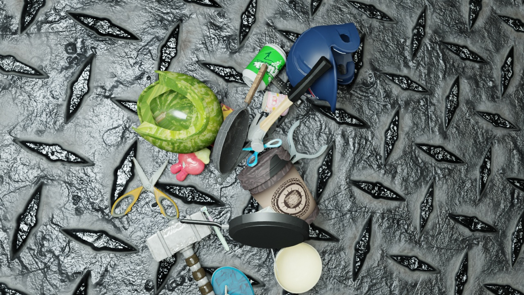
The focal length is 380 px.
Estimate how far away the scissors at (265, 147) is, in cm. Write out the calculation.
Edges: (242, 150), (280, 139)
Physical size across the view ≈ 12.0 cm
Size in pixels = √((280 - 242)² + (150 - 139)²) = 40 px
Distance = focal length × physical size / size in pixels = 380 × 12.0 / 40 = 114.0 cm
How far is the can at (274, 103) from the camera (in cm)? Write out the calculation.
Edges: (262, 102), (288, 107)
Physical size across the view ≈ 8.6 cm
Size in pixels = √((288 - 262)² + (107 - 102)²) = 26 px
Distance = focal length × physical size / size in pixels = 380 × 8.6 / 26 = 125.7 cm
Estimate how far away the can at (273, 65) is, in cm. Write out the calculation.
Edges: (281, 47), (248, 86)
Physical size across the view ≈ 15.9 cm
Size in pixels = √((281 - 248)² + (86 - 47)²) = 51 px
Distance = focal length × physical size / size in pixels = 380 × 15.9 / 51 = 118.5 cm
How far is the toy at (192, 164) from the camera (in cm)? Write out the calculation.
Edges: (170, 169), (210, 152)
Physical size across the view ≈ 13.2 cm
Size in pixels = √((210 - 170)² + (169 - 152)²) = 43 px
Distance = focal length × physical size / size in pixels = 380 × 13.2 / 43 = 116.7 cm
